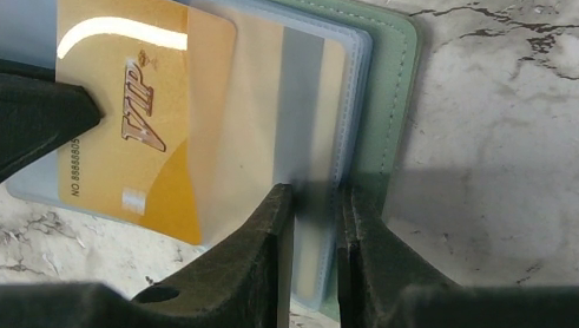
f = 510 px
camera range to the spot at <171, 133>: 0.165m
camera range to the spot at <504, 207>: 0.130m
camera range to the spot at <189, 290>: 0.077m
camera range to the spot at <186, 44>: 0.149m
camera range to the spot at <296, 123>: 0.144m
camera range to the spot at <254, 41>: 0.140m
